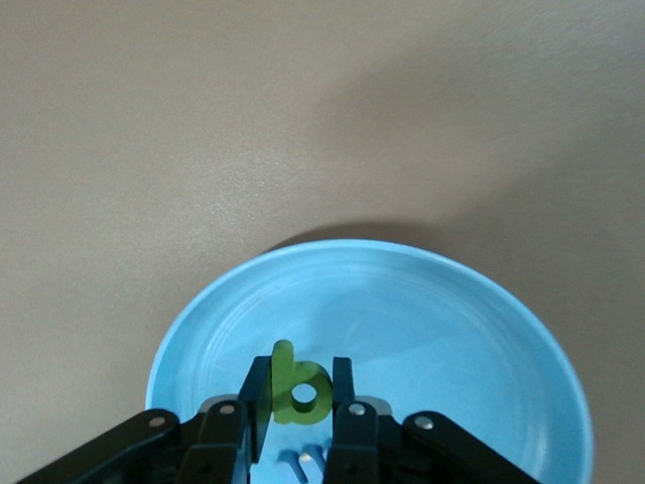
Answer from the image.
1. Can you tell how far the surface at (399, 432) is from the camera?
113 mm
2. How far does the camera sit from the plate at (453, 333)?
177 mm
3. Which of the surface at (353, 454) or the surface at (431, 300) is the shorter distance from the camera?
the surface at (353, 454)
